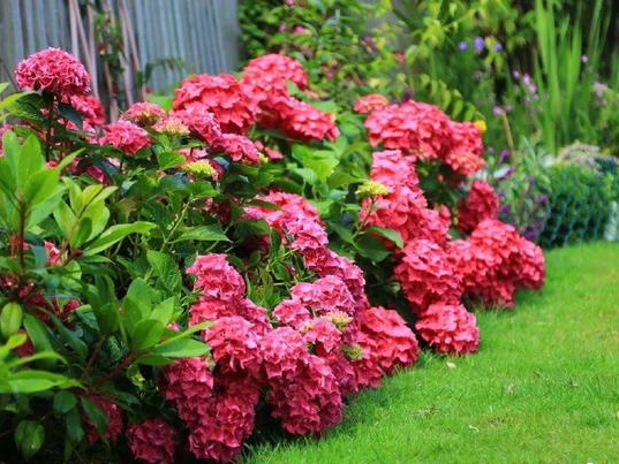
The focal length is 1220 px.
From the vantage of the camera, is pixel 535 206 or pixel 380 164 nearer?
pixel 380 164

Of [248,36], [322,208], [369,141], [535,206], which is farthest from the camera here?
[248,36]

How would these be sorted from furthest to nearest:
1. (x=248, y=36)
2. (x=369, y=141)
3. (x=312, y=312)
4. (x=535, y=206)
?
(x=248, y=36) → (x=535, y=206) → (x=369, y=141) → (x=312, y=312)

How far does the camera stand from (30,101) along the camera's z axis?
377cm

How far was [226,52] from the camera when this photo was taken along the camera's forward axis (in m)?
8.19

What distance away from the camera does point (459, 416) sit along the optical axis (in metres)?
4.05

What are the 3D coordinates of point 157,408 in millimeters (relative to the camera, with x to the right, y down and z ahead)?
(-445, 516, 3571)

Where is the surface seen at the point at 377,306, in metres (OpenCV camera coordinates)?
(0.29, 0.32, 5.22)

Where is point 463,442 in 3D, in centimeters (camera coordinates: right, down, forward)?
(47, 65, 373)

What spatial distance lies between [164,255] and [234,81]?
53.3 inches

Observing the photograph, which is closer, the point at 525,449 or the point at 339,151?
the point at 525,449

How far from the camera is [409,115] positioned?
5.82 meters

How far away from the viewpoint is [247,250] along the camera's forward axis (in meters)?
4.39

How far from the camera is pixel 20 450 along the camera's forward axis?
321cm

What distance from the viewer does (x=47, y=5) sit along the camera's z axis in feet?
17.6

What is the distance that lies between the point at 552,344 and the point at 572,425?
48.9 inches

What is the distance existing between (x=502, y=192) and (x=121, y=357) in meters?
4.36

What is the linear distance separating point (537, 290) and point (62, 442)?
3373 mm

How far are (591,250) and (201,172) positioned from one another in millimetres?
4053

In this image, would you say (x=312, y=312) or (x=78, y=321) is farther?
(x=312, y=312)

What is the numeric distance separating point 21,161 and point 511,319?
3251mm

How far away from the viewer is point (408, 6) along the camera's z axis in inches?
372

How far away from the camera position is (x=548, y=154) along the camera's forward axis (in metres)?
8.51
